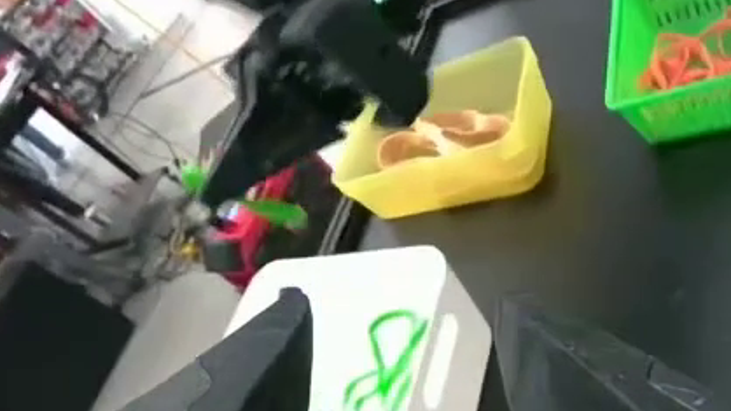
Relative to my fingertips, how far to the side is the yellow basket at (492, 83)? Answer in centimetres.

right by 11.4 centimetres

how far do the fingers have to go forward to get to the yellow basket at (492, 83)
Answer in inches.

17.0 inches

